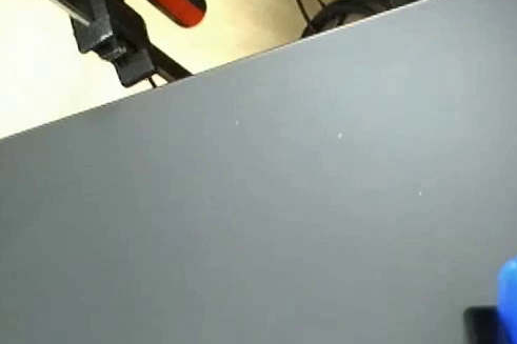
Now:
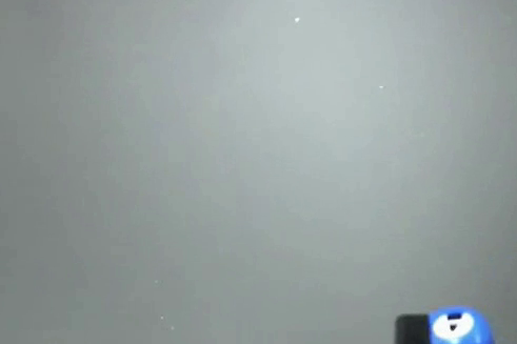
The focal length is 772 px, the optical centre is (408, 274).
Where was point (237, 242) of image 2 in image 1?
[315, 342]
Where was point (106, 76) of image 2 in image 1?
[187, 200]
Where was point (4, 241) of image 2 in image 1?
out of view
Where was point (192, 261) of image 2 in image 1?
out of view
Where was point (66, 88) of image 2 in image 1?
[155, 215]
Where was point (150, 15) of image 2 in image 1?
[215, 139]
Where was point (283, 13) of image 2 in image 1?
[331, 125]
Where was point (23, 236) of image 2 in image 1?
out of view
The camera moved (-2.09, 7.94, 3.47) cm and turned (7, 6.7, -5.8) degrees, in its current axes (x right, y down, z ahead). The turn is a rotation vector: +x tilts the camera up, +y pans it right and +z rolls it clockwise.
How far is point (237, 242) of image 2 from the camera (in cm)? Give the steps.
Same point in image 1: (315, 342)
Lens distortion: small
With the camera's turn undone = (315, 342) rotated by (-7, -6.7, 5.8) degrees = (208, 426)
Shift in y = 426 - 242 = 184 px
Pixels from centre = 426 - 274 = 152 px
Depth = (focal length × move down - pixels from centre × move ahead) / shift = (772 × 7.94 - 152 × 3.47) / 184 = (6129.68 - 527.44) / 184 = 5602.24 / 184 = 30.4 cm
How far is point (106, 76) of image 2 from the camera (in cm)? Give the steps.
Same point in image 1: (187, 200)
Lens distortion: small
With the camera's turn undone = (187, 200) rotated by (-7, -6.7, 5.8) degrees = (91, 266)
Shift in y = 266 - 76 = 190 px
Pixels from centre = 266 - 274 = -8 px
Depth = (focal length × move down - pixels from centre × move ahead) / shift = (772 × 7.94 - (-8) × 3.47) / 190 = (6129.68 - (-27.76)) / 190 = 6157.44 / 190 = 32.4 cm
